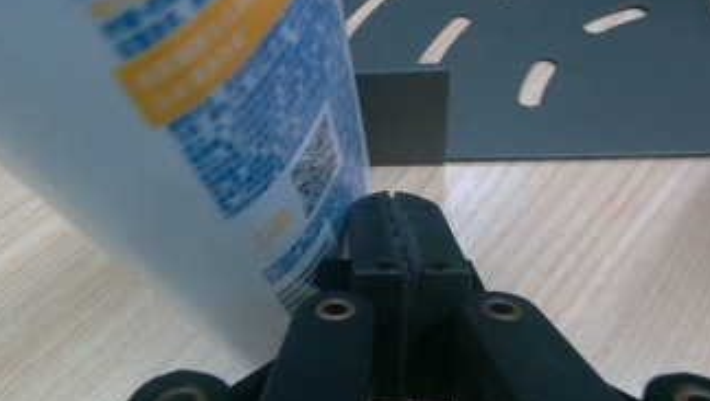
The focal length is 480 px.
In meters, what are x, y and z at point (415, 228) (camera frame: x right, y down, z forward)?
(0.012, 0.006, 0.094)

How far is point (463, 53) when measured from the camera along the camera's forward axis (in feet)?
0.609

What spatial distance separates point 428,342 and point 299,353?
2.8cm

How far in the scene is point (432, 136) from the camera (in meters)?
0.151

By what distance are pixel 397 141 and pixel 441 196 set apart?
0.073 ft

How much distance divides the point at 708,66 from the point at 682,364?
10.7cm

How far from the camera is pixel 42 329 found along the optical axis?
0.470 ft

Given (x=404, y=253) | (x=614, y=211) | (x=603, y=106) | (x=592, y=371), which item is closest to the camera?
(x=592, y=371)

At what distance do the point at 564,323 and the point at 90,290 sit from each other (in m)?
0.142

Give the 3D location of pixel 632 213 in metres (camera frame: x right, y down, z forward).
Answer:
(0.081, 0.004, 0.140)

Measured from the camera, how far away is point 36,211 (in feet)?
0.563

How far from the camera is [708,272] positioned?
0.127 meters

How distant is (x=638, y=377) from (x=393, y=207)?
74mm

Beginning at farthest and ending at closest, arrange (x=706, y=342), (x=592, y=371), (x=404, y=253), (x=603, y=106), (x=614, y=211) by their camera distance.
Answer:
(x=603, y=106) > (x=614, y=211) > (x=706, y=342) > (x=404, y=253) > (x=592, y=371)

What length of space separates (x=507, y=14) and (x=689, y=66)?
68 mm

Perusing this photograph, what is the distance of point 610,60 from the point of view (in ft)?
0.568

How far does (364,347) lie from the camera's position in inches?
2.54

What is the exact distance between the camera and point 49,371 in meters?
0.135

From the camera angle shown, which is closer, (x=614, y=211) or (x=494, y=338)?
(x=494, y=338)

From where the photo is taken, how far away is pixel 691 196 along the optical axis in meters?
0.141

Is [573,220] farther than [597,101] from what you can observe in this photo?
No

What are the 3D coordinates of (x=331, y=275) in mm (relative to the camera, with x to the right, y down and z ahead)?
(-4, 14, 92)

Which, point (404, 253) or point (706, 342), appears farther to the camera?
point (706, 342)
